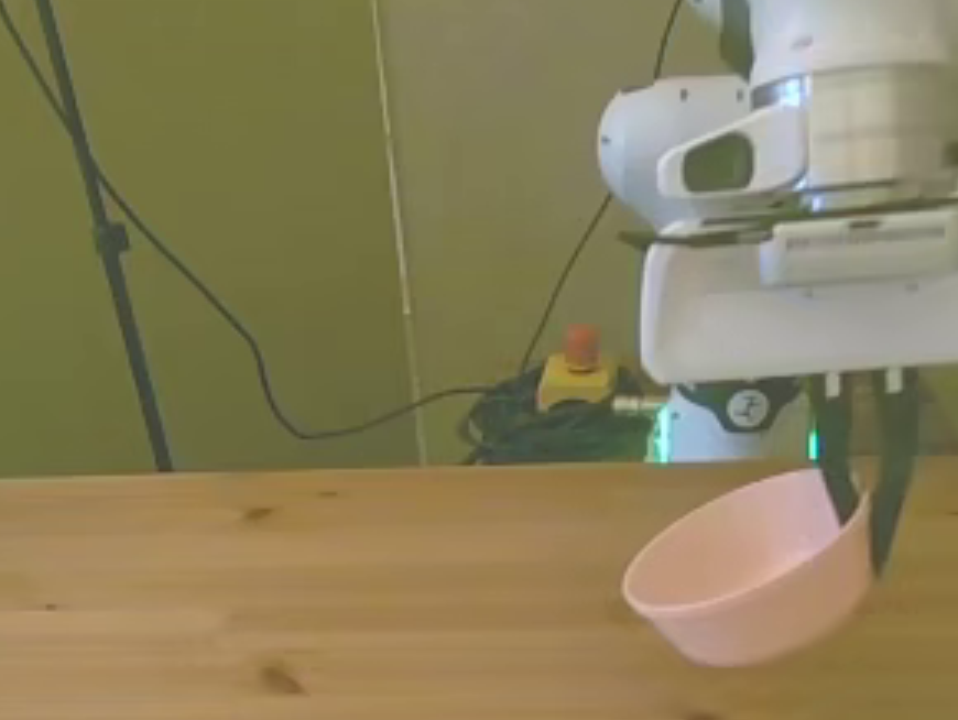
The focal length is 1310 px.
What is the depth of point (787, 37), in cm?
54.7
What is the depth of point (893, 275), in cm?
57.9
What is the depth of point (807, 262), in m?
0.584
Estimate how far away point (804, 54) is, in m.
0.543
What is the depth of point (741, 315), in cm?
59.2
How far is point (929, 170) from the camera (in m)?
0.554
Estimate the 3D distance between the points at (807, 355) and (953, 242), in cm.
7.8
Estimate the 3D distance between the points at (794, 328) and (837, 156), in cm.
7.8
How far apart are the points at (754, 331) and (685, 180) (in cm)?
7.4
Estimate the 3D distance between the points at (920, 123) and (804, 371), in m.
0.114
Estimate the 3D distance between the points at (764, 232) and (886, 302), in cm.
6.3
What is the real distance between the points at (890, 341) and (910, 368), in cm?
1.8
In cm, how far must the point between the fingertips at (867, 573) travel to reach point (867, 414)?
7.8
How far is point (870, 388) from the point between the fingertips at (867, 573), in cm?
9.0
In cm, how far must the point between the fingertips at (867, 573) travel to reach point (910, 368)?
10.0
